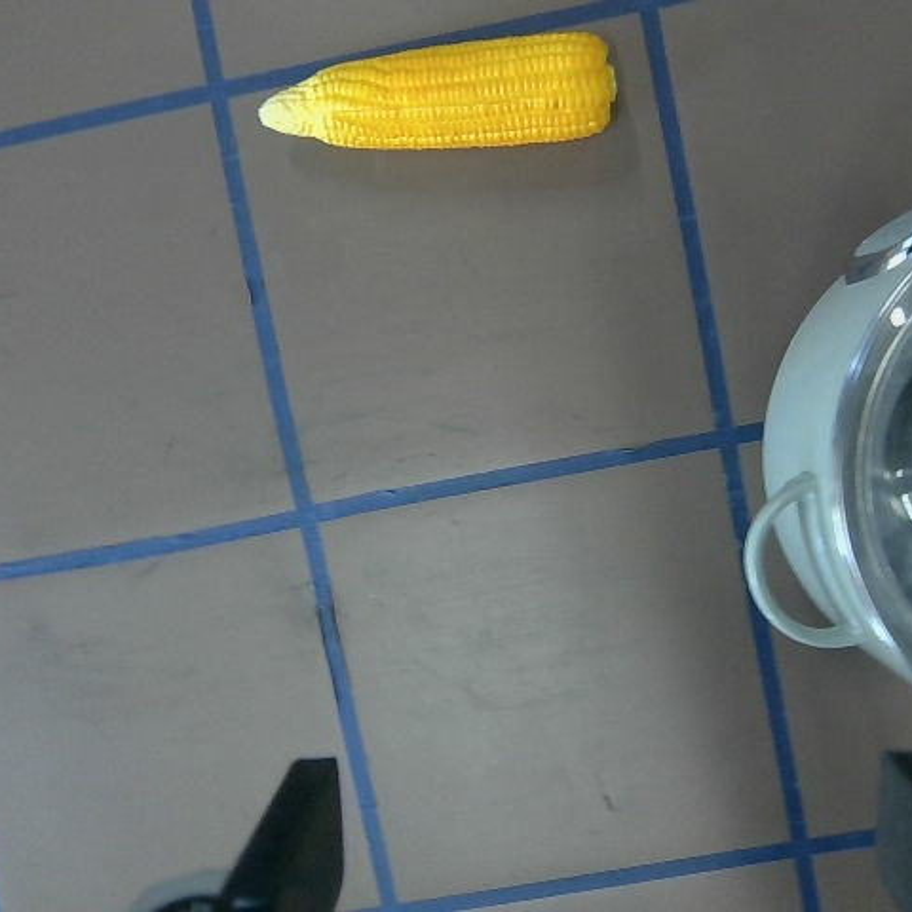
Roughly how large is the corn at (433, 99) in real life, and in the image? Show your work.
Physical size ≈ 18.5 cm
Endpoints: (259, 117), (614, 81)
Apparent size = √((614 − 259)² + (117 − 81)²) = 357 px
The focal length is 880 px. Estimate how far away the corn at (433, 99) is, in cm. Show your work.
Distance = focal length × physical size ÷ apparent size = 880 × 18.5 ÷ 357 = 45.6 cm
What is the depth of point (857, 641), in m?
0.371
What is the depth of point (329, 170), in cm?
48.7
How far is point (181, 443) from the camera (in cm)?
50.0
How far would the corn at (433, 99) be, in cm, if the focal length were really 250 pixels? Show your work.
Distance = focal length × physical size ÷ apparent size = 250 × 18.5 ÷ 357 = 13.0 cm
